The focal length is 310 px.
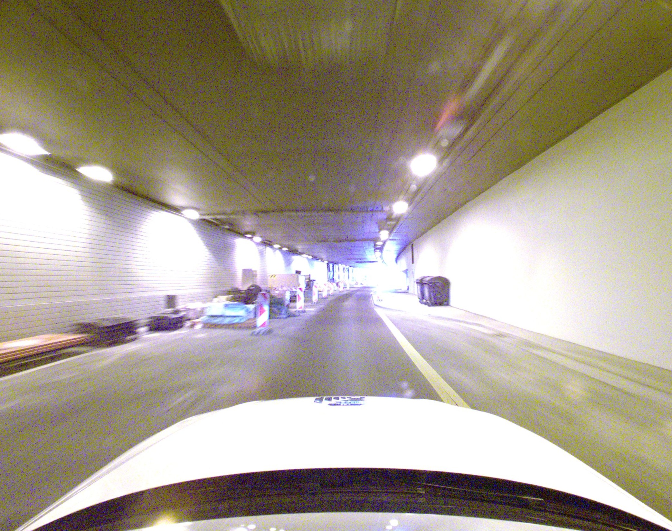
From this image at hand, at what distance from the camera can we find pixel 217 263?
16.3 metres

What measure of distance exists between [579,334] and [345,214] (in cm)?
985

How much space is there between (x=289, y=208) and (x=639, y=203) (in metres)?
10.6

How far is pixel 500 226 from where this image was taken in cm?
972

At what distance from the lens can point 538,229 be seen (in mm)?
7789

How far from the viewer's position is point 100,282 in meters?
8.79

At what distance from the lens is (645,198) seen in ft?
16.3

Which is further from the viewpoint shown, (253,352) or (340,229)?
(340,229)

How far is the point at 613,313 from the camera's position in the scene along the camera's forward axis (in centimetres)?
557

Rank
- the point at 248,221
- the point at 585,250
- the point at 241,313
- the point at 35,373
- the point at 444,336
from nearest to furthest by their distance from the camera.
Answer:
the point at 35,373
the point at 585,250
the point at 444,336
the point at 241,313
the point at 248,221

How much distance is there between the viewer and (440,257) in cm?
1682

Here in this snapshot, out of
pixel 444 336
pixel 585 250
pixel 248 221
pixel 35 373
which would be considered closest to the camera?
pixel 35 373

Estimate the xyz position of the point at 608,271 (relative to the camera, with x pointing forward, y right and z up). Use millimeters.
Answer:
(5697, 4938, -107)

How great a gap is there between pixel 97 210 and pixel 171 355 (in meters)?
5.35

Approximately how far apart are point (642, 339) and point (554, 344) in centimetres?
154

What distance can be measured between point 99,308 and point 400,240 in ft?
65.3

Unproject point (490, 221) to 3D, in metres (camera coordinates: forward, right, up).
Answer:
(10.40, 5.10, 1.44)

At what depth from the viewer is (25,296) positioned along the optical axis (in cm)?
677

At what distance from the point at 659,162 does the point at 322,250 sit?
28.2 m

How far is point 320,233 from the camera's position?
787 inches

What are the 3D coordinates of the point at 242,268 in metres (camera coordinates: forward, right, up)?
(19.86, -5.96, -0.20)

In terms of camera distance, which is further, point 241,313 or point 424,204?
point 424,204

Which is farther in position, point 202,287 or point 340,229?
point 340,229
